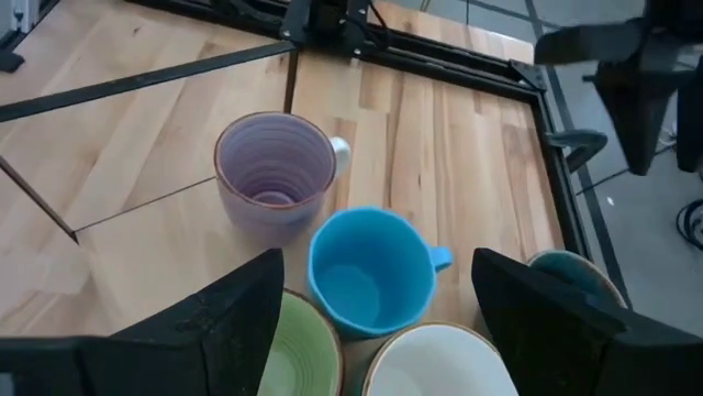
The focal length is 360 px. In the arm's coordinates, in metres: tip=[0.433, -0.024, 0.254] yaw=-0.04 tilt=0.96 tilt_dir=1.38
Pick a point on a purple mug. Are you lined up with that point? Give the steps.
Purple mug: at (275, 171)
Going straight down, the gripper lands at: (321, 342)
Offset right in the image ≈ -0.043 m
Offset up in the image ≈ 0.156 m
Image right, in the arm's axes = (cos(yaw), sin(yaw)) = (cos(-0.04), sin(-0.04)) = (0.999, -0.040)
Image up, in the arm's axes = (-sin(yaw), cos(yaw)) = (0.040, 0.999)
Move = offset right × image right + offset up × image up = -0.043 × (0.999, -0.040) + 0.156 × (0.040, 0.999) = (-0.037, 0.158) m
New position = tip + move = (0.433, -0.024) + (-0.037, 0.158) = (0.396, 0.134) m
Distance to move = √((-0.037)² + 0.158²) = 0.162 m
Lined up (within 0.02 m)? 0.162 ≥ 0.02, so no
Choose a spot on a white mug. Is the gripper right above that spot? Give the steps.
White mug: at (441, 363)
Going straight down, the gripper lands at: (321, 342)
Offset right in the image ≈ 0.067 m
Offset up in the image ≈ -0.010 m
Image right, in the arm's axes = (cos(yaw), sin(yaw)) = (cos(-0.04), sin(-0.04)) = (0.999, -0.040)
Image up, in the arm's axes = (-sin(yaw), cos(yaw)) = (0.040, 0.999)
Move = offset right × image right + offset up × image up = 0.067 × (0.999, -0.040) + (-0.010) × (0.040, 0.999) = (0.067, -0.013) m
New position = tip + move = (0.433, -0.024) + (0.067, -0.013) = (0.500, -0.037) m
Distance to move = √(0.067² + (-0.013)²) = 0.068 m
Lined up (within 0.02 m)? 0.068 ≥ 0.02, so no
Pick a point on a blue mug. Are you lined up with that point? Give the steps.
Blue mug: at (368, 270)
Going straight down, the gripper lands at: (321, 342)
Offset right in the image ≈ 0.052 m
Offset up in the image ≈ 0.081 m
Image right, in the arm's axes = (cos(yaw), sin(yaw)) = (cos(-0.04), sin(-0.04)) = (0.999, -0.040)
Image up, in the arm's axes = (-sin(yaw), cos(yaw)) = (0.040, 0.999)
Move = offset right × image right + offset up × image up = 0.052 × (0.999, -0.040) + 0.081 × (0.040, 0.999) = (0.055, 0.079) m
New position = tip + move = (0.433, -0.024) + (0.055, 0.079) = (0.488, 0.055) m
Distance to move = √(0.055² + 0.079²) = 0.096 m
Lined up (within 0.02 m)? 0.096 ≥ 0.02, so no
